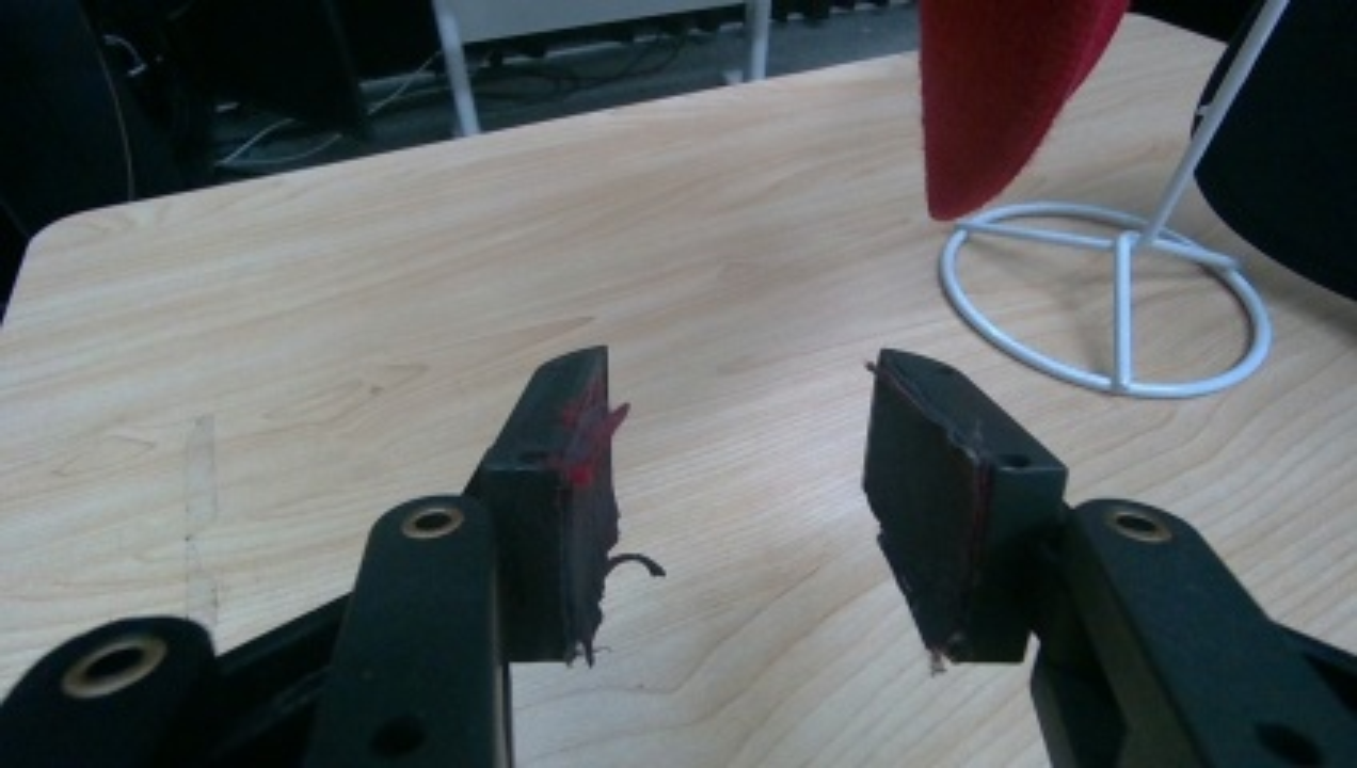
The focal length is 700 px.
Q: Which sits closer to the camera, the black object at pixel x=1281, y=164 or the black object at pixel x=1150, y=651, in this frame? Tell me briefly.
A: Closer: the black object at pixel x=1150, y=651
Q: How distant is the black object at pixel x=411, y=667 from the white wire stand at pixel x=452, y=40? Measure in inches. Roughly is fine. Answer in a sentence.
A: It's about 65 inches.
